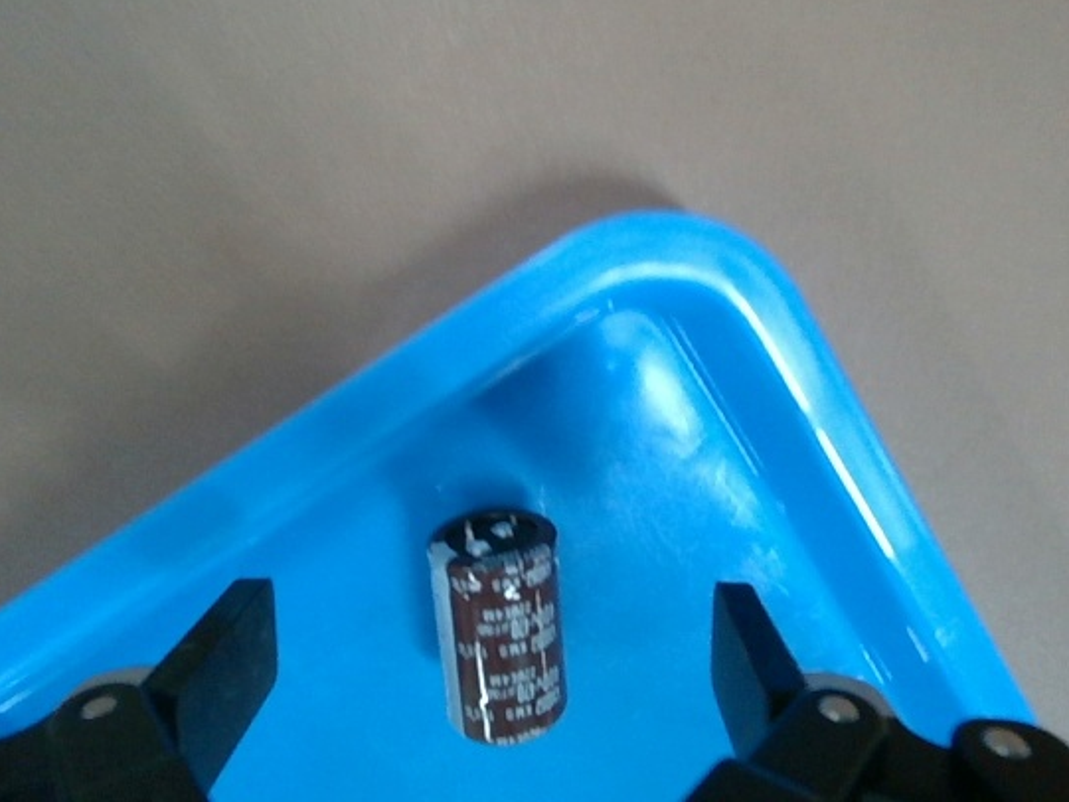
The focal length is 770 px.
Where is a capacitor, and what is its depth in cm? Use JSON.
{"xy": [496, 629], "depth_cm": 17.0}
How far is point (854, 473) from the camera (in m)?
0.17
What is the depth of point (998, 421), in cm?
20.7
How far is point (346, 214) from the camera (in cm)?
17.8
